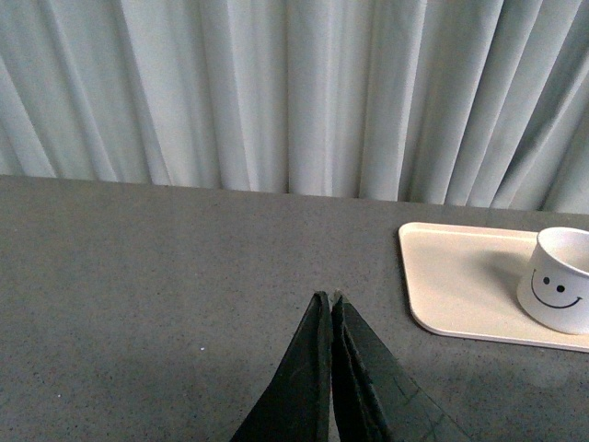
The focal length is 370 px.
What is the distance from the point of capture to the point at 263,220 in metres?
0.62

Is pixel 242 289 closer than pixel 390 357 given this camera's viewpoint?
No

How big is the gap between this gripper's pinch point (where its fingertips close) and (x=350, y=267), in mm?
410

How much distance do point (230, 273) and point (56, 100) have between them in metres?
0.47

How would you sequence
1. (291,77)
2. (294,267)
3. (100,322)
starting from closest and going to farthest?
(100,322)
(294,267)
(291,77)

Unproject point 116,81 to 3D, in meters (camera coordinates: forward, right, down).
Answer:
(0.624, -0.304, -0.248)

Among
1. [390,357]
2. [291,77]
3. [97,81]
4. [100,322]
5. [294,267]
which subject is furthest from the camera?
[97,81]

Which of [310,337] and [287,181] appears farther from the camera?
[287,181]

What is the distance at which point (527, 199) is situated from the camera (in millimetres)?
661

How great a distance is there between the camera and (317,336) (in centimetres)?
7.9

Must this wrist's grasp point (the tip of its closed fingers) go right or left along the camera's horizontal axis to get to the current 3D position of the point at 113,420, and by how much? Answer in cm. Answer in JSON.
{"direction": "left", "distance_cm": 16.4}

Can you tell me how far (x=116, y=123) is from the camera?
0.68 m

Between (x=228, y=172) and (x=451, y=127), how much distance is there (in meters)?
0.39

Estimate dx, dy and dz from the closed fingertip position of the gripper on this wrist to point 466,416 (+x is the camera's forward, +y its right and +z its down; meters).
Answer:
(0.215, 0.141, 0.144)

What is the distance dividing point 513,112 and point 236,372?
0.53m

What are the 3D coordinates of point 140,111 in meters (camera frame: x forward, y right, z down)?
(0.618, -0.260, -0.194)

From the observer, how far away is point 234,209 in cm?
65.2

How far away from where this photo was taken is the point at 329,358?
7.4cm

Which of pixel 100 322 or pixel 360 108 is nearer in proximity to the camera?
pixel 100 322

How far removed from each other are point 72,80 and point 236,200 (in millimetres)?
334

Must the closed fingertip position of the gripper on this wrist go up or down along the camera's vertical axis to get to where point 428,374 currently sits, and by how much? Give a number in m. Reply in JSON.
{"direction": "down", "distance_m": 0.122}

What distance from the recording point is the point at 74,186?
73.4 cm

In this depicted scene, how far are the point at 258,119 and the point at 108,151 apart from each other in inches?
12.00

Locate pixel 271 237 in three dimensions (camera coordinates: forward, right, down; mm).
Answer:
(571, -36, 17)

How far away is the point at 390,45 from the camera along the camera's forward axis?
20.72 inches

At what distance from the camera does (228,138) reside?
64.6 cm

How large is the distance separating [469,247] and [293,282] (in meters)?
0.28
